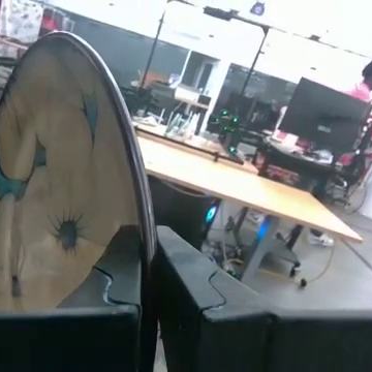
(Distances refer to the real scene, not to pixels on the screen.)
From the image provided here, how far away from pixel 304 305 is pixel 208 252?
0.769 metres

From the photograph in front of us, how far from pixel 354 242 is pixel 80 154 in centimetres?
191.3

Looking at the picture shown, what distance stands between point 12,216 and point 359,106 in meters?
2.953

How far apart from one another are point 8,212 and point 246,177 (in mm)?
2123

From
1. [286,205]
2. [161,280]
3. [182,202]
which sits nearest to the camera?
[161,280]

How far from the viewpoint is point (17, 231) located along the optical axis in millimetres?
177

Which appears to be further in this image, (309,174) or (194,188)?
(309,174)

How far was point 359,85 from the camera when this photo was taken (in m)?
4.578

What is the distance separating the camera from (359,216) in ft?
18.636

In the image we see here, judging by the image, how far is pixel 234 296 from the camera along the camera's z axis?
66 mm

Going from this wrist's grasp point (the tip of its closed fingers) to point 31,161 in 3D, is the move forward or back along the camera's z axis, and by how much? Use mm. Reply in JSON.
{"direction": "forward", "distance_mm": 60}

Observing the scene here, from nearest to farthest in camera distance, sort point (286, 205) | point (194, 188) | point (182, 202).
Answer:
point (194, 188), point (286, 205), point (182, 202)

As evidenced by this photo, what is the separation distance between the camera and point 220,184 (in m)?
1.896

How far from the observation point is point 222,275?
0.075m

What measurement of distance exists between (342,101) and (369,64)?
87.73 inches

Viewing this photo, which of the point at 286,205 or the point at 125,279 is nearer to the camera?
the point at 125,279

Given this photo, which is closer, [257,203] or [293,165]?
[257,203]

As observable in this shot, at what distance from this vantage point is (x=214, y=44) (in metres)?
3.067

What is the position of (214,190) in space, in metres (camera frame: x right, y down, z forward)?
(0.135, 0.023, 1.750)

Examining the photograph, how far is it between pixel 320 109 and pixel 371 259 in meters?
2.168

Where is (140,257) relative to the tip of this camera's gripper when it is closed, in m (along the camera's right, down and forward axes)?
(-0.002, 0.000, -0.027)

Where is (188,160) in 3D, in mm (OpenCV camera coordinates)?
(8, -161, 2162)

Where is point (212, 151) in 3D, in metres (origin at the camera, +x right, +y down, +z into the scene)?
(0.181, -0.254, 2.532)

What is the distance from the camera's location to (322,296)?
9.437 feet

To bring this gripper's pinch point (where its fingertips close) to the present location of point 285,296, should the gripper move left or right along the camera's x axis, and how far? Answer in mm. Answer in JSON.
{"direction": "right", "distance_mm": 726}

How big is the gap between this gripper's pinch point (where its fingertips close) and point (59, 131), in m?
0.078

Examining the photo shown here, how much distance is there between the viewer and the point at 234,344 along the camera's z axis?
49 mm
